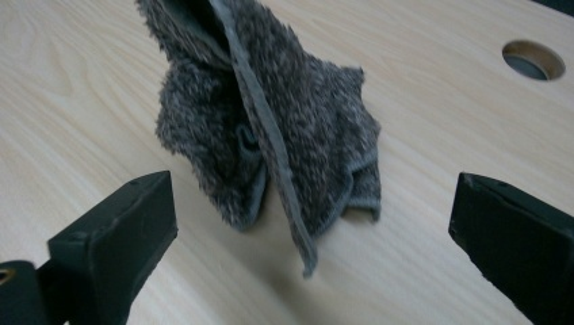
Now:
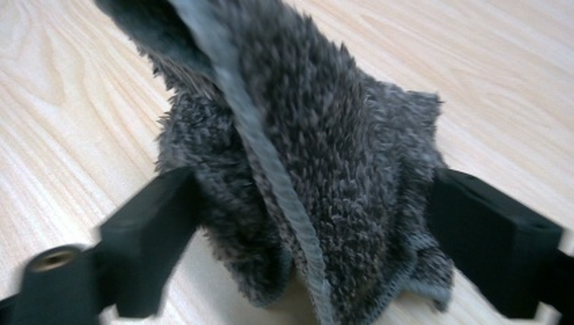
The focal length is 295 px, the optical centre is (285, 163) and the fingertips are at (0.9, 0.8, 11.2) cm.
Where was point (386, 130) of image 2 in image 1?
[324, 90]
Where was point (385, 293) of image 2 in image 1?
[334, 207]
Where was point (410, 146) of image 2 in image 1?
[343, 103]
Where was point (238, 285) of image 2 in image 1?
[221, 214]
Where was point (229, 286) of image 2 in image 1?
[215, 218]
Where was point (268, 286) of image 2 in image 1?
[243, 212]
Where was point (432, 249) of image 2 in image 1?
[364, 174]
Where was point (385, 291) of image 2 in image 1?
[334, 207]
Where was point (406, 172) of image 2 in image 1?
[342, 121]
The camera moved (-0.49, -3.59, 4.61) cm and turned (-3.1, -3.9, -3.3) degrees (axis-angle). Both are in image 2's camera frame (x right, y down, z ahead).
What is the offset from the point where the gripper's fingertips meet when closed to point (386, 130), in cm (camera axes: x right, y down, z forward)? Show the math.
Match in image 1: (324, 90)
Lens distortion: small
Corrected for the turn = (324, 90) rotated by (3.1, 3.9, 3.3) degrees = (350, 75)
Shift in y = 75 - 130 = -55 px
Pixels from centre = 75 - 163 = -88 px
Depth = (focal length × move down - pixels from centre × move ahead) / shift = (295 × (-3.59) - (-88) × 4.61) / (-55) = (-1059.05 - (-405.68)) / (-55) = -653.37 / (-55) = 11.9 cm
Right of the camera = (x - centre x) × depth / focal length = (386 - 285) × 11.9 / 295 = 4.1 cm
Down from the camera = (y - centre y) × depth / focal length = (130 - 163) × 11.9 / 295 = -1.3 cm
Offset = (right, down, depth) - fingertips = (4.1, -1.3, 11.9) - (0.9, 0.8, 11.2) = (3.2, -2.1, 0.7) cm
Is that point where the fingertips would close? no
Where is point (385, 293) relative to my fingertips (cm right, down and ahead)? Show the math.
Match in image 1: (334, 207)
Lens distortion: small
Corrected for the turn = (334, 207) rotated by (3.1, 3.9, 3.3) degrees = (352, 195)
Shift in y = 195 - 293 = -98 px
Pixels from centre = 195 - 163 = 32 px
Depth = (focal length × move down - pixels from centre × move ahead) / shift = (295 × (-3.59) - 32 × 4.61) / (-98) = (-1059.05 - 147.52) / (-98) = -1206.57 / (-98) = 12.3 cm
Right of the camera = (x - centre x) × depth / focal length = (385 - 285) × 12.3 / 295 = 4.2 cm
Down from the camera = (y - centre y) × depth / focal length = (293 - 163) × 12.3 / 295 = 5.4 cm
Offset = (right, down, depth) - fingertips = (4.2, 5.4, 12.3) - (0.9, 0.8, 11.2) = (3.3, 4.6, 1.1) cm
Is that point where the fingertips would close? no
